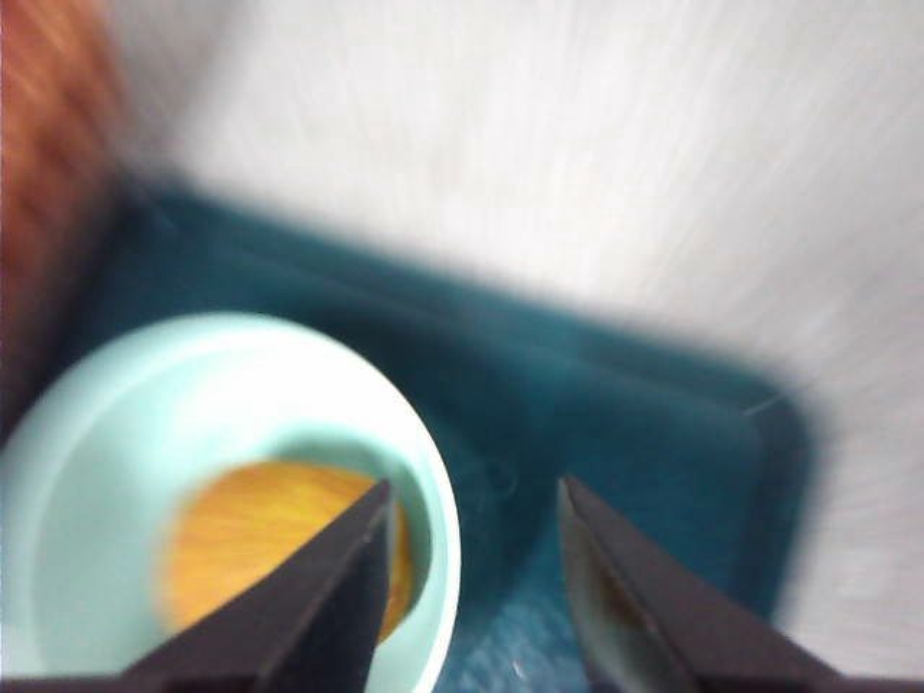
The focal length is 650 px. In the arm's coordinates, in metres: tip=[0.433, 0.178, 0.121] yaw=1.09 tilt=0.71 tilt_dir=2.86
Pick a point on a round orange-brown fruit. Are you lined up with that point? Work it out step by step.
Round orange-brown fruit: pixel (246, 523)
Where the gripper would land if lowered straight down: (518, 524)
Gap right in the image ≈ -0.071 m
Gap up in the image ≈ -0.001 m
Image right, in the arm's axes = (cos(yaw), sin(yaw)) = (cos(1.09), sin(1.09)) = (0.462, 0.887)
Image up, in the arm's axes = (-sin(yaw), cos(yaw)) = (-0.887, 0.462)
Move = gap right · image right + gap up · image up = -0.071 · (0.462, 0.887) + (-0.001) · (-0.887, 0.462) = (-0.032, -0.063) m
Target = tip + move = (0.433, 0.178) + (-0.032, -0.063) = (0.401, 0.115) m
Distance to move = √((-0.032)² + (-0.063)²) = 0.071 m
Lined up (within 0.02 m)? 0.071 ≥ 0.02, so no
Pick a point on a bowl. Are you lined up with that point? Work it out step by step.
Bowl: pixel (184, 400)
Where the gripper would land if lowered straight down: (518, 524)
Gap right in the image ≈ -0.094 m
Gap up in the image ≈ 0.033 m
Image right, in the arm's axes = (cos(yaw), sin(yaw)) = (cos(1.09), sin(1.09)) = (0.462, 0.887)
Image up, in the arm's axes = (-sin(yaw), cos(yaw)) = (-0.887, 0.462)
Move = gap right · image right + gap up · image up = -0.094 · (0.462, 0.887) + 0.033 · (-0.887, 0.462) = (-0.073, -0.068) m
Target = tip + move = (0.433, 0.178) + (-0.073, -0.068) = (0.360, 0.110) m
Distance to move = √((-0.073)² + (-0.068)²) = 0.100 m
Lined up (within 0.02 m)? 0.100 ≥ 0.02, so no
